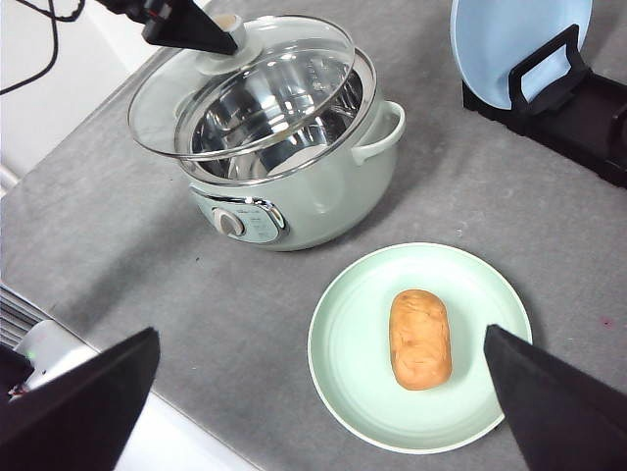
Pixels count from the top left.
From where the picture was taken, the spot at pixel <611, 178> is about forty-six centimetres away.
The distance from the camera to the spot at pixel <601, 373> is thirty-seven centimetres.
Judging by eye, the spot at pixel <538, 93> is fifty-three centimetres from the camera.
The spot at pixel <205, 143> is at a depth of fifty-four centimetres.
Straight-line distance, the spot at pixel <205, 143> to the spot at pixel <233, 66>: ten centimetres.
The spot at pixel <513, 165> sits fifty-one centimetres from the camera.
In this image, the depth of the spot at pixel <233, 66> is roughly fifty-four centimetres.
Seen from the camera, the spot at pixel <602, 61> lies at a depth of fifty-seven centimetres.
